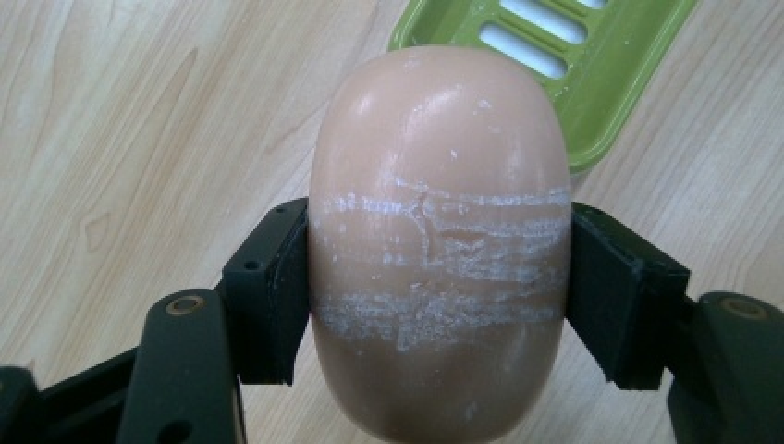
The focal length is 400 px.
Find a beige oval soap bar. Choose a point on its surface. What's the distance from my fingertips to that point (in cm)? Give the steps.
Where the fingertips would meet: pixel (426, 248), depth ~ 11.4 cm
Beige oval soap bar: pixel (439, 208), depth ~ 7.2 cm
Ahead = object depth - fingertip depth = 7.2 - 11.4 = -4.2 cm
Right of the fingertips ~ -0.1 cm
Down from the fingertips ~ -1.0 cm
Distance = sqrt(ahead**2 + right**2 + down**2) = sqrt((-4.2)**2 + (-0.1)**2 + (-1.0)**2) = 4.3 cm
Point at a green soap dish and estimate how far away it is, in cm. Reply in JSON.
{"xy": [588, 43], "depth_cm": 17.1}
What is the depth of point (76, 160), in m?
0.20
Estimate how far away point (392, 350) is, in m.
0.08
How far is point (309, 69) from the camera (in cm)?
19.2
